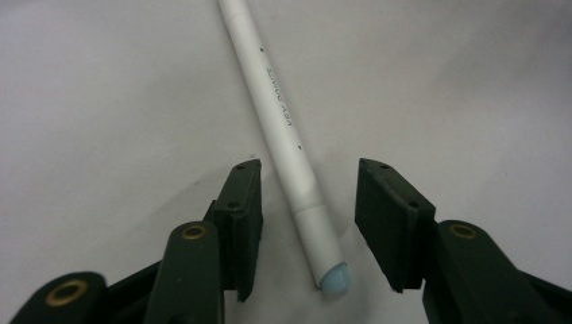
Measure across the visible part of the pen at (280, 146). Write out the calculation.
True size ≈ 1.2 cm
Endpoints: (270, 150), (300, 140)
Size in the image = sqrt((300 - 270)^2 + (150 - 140)^2) = 32 px
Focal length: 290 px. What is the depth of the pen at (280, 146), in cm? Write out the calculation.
Depth = focal length * true size / size in the image = 290 * 1.2 / 32 = 10.9 cm
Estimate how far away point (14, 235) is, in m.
0.098
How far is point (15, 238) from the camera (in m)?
0.098
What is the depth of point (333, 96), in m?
0.135
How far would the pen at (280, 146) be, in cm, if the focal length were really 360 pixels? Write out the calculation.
Depth = focal length * true size / size in the image = 360 * 1.2 / 32 = 13.5 cm
